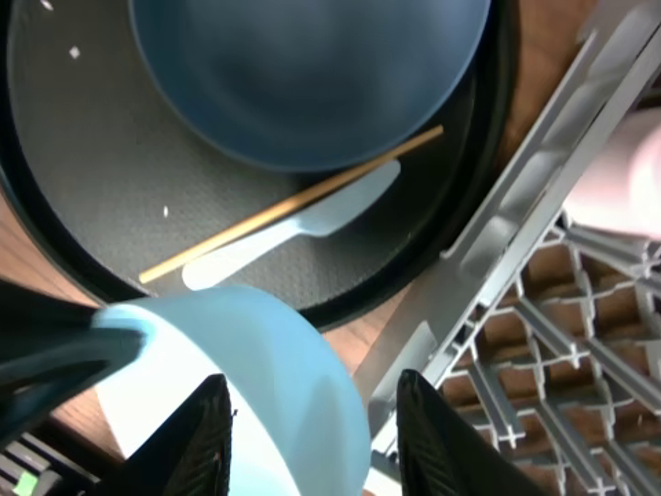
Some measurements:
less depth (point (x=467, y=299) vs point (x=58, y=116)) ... Point (x=467, y=299).
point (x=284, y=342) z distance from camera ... 0.160m.
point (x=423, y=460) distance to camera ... 0.075m.
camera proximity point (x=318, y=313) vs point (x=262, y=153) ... Point (x=262, y=153).
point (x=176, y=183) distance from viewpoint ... 0.317m.
